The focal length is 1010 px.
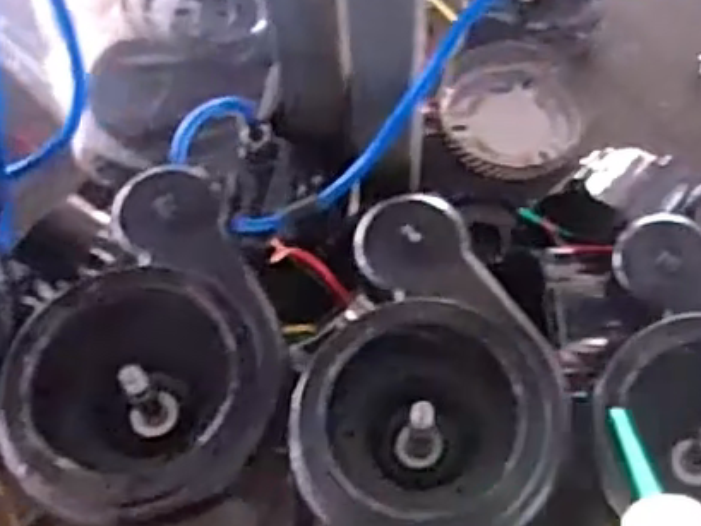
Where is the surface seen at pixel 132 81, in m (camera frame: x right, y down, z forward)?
(-0.145, -0.124, 0.704)

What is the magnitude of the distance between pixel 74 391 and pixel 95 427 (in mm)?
20

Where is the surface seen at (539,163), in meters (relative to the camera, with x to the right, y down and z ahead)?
(0.134, -0.070, 0.703)

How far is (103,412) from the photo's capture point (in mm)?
519

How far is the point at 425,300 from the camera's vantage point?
47.3 centimetres

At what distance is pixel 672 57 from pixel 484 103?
15.2 centimetres

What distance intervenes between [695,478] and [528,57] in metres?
0.37

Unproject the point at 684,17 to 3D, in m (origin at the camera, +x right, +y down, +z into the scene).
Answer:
(0.263, -0.193, 0.759)

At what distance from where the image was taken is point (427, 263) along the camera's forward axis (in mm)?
484

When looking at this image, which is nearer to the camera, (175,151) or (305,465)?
(305,465)

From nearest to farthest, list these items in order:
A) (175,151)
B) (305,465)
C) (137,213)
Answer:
1. (305,465)
2. (137,213)
3. (175,151)

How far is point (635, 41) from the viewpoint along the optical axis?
73.6 cm

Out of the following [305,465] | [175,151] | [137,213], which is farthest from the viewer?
[175,151]

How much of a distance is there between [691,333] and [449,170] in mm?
280

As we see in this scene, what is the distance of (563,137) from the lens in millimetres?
730

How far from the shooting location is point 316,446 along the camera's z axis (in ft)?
1.45

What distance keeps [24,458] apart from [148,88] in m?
0.32

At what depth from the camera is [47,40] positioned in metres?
0.76

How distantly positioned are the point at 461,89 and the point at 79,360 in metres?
0.35

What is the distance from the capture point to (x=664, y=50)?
738 mm

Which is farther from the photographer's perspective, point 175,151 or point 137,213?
point 175,151

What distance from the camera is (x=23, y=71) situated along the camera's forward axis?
0.69 meters
